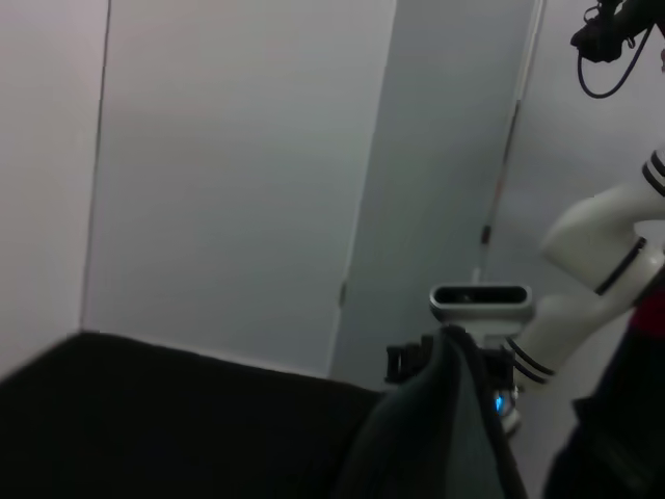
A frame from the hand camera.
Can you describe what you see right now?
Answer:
A white robot arm with a camera-like device on it stands in front of pale grey panels, with a dark surface and a blurry dark grey shape in the foreground.
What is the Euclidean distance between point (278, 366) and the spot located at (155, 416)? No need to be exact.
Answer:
Between point (278, 366) and the spot located at (155, 416), the distance is 23 centimeters.
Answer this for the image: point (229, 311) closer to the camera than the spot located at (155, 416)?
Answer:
nope
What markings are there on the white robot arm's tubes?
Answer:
Dark bands around the joints
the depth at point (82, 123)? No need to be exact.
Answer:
Point (82, 123) is at a depth of 88 centimeters.
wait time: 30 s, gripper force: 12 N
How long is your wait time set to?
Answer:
My wait time is set to 30 seconds.
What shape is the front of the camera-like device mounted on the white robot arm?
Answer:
A rounded, elongated bar
